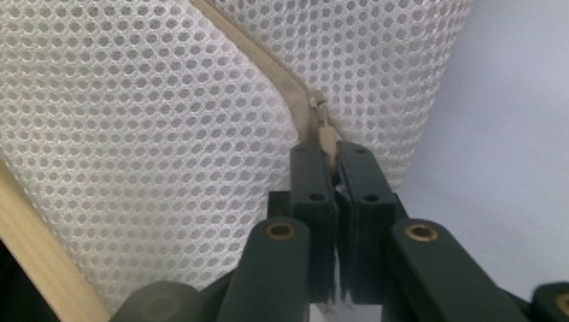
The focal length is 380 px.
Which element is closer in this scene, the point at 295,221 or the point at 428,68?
the point at 295,221

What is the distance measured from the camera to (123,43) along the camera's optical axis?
10.6 centimetres

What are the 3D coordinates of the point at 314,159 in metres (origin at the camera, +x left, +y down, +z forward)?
(-0.008, 0.000, 0.093)

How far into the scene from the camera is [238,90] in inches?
4.24

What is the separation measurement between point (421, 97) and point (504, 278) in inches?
3.52

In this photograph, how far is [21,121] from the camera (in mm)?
119

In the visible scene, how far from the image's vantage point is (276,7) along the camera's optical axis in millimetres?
114

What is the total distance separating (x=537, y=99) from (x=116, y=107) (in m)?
0.161

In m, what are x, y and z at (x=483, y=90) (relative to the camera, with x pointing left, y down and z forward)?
(-0.088, -0.031, 0.162)

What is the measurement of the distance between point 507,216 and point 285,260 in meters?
0.127

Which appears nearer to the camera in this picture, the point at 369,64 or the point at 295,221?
the point at 295,221

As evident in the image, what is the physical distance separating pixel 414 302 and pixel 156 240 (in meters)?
0.083

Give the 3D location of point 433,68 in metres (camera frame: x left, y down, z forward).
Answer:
(-0.045, -0.028, 0.111)

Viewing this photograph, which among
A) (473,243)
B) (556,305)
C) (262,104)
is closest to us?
(556,305)

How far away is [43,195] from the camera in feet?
0.385

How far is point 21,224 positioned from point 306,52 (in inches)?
4.36

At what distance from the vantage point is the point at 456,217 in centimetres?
16.1

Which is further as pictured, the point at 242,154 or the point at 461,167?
the point at 461,167

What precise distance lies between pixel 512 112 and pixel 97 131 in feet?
0.523

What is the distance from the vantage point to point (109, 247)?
0.116m

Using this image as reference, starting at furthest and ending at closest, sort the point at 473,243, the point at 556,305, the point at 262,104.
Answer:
the point at 473,243, the point at 262,104, the point at 556,305

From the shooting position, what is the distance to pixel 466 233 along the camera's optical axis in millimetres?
158

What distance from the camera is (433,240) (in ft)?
0.221
